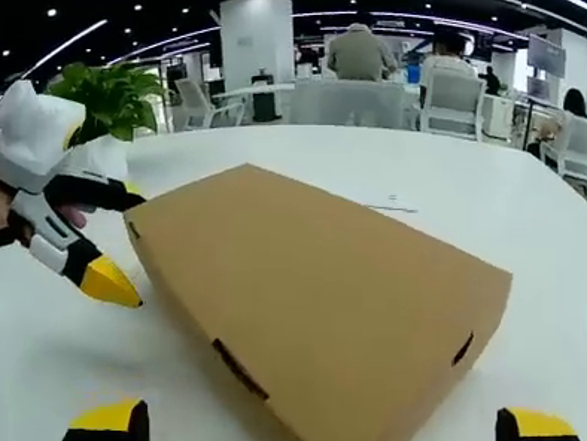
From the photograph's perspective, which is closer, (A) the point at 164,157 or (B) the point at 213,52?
(A) the point at 164,157

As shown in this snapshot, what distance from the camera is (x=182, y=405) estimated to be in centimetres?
19.1

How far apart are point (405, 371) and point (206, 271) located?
123mm

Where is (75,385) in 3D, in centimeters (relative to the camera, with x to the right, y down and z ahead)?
(-20.1, 13.6, 20.2)

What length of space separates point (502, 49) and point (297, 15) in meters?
4.361

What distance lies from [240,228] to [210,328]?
96 millimetres

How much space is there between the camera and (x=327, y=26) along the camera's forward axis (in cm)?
574.7

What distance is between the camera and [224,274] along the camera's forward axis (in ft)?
0.573

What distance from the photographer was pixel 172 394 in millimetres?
200

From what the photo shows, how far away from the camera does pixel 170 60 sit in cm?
573.1

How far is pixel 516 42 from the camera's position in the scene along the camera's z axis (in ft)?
14.844

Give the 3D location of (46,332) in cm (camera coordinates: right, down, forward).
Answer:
(-28.6, 11.2, 25.9)

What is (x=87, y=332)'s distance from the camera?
26.1 cm

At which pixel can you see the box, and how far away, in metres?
(318, 294), 0.153 metres

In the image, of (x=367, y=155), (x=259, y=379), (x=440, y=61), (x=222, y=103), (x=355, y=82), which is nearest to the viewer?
(x=259, y=379)

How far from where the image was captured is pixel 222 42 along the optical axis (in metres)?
4.960

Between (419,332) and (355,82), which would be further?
(355,82)

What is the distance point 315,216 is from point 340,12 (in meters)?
6.958

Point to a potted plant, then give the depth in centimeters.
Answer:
(116, 93), 59.5 centimeters
